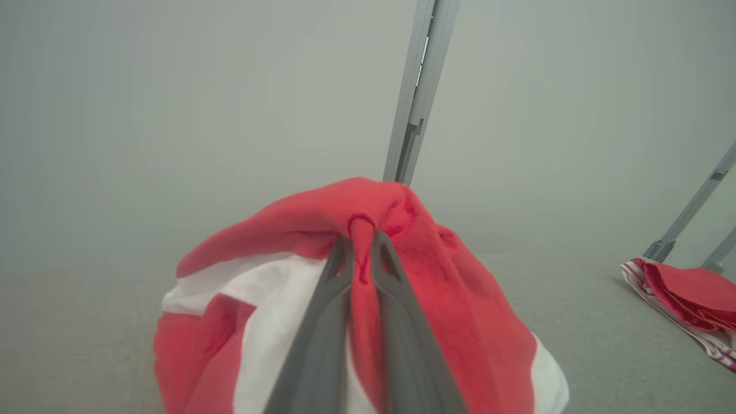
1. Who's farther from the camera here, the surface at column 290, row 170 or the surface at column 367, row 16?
the surface at column 290, row 170
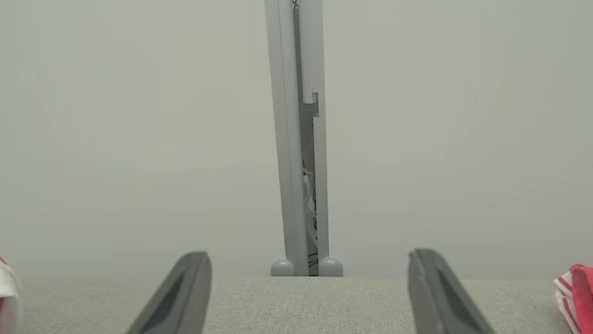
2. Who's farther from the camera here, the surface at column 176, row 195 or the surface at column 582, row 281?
the surface at column 176, row 195
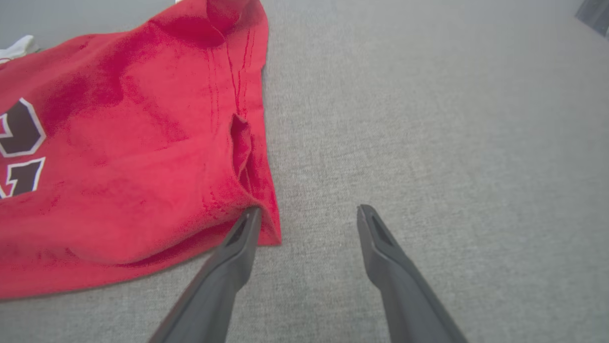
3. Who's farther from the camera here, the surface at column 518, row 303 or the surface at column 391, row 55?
the surface at column 391, row 55
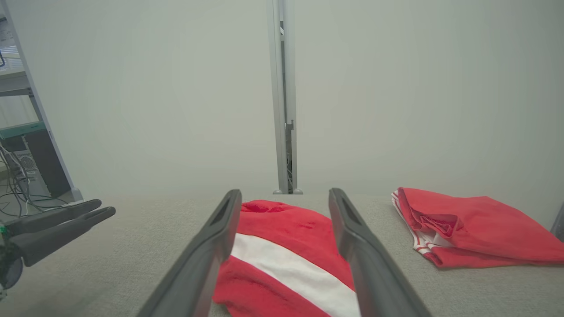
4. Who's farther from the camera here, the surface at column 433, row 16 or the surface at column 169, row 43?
the surface at column 169, row 43
